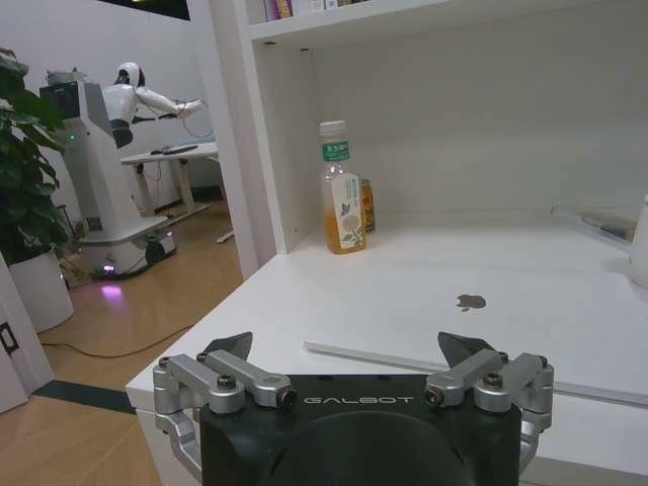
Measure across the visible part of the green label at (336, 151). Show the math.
True size ≈ 3.8 cm
Edges: (323, 153), (348, 150)
Size in pixels = √((348 - 323)² + (153 - 150)²) = 25 px
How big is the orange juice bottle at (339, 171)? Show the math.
True size ≈ 19.9 cm
Edges: (335, 122), (347, 252)
Size in pixels = √((347 - 335)² + (252 - 122)²) = 131 px
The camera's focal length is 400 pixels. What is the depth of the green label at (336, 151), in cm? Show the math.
Distance = focal length · true size / size in pixels = 400 · 3.8 / 25 = 60.8 cm
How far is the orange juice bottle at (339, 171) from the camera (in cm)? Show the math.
Distance = focal length · true size / size in pixels = 400 · 19.9 / 131 = 60.8 cm
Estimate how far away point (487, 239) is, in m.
0.630
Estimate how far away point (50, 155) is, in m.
3.357
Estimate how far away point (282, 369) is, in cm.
37.8
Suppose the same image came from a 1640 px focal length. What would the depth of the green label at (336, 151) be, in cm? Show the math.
Distance = focal length · true size / size in pixels = 1640 · 3.8 / 25 = 249.3 cm
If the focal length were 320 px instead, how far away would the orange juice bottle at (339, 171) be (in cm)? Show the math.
Distance = focal length · true size / size in pixels = 320 · 19.9 / 131 = 48.6 cm
